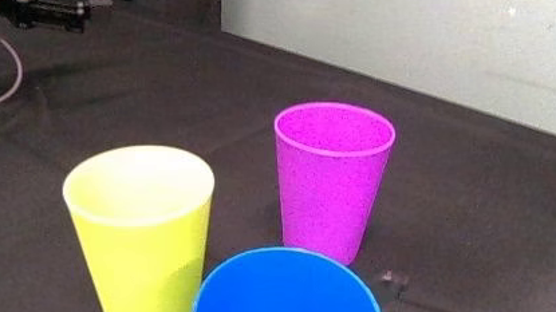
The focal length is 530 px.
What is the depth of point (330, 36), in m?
0.930
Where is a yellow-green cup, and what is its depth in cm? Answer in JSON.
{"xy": [137, 201], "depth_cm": 26.0}
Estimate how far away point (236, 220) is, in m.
0.348
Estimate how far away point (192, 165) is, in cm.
24.6
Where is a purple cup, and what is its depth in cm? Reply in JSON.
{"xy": [315, 162], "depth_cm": 25.8}
